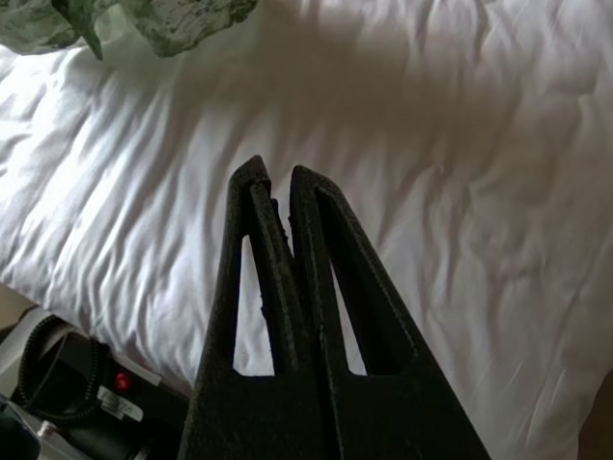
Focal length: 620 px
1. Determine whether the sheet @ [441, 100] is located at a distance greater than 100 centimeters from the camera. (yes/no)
No.
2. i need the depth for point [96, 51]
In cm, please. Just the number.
69.3
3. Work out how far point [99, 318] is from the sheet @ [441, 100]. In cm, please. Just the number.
45.8
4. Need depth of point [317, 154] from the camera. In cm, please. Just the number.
69.3
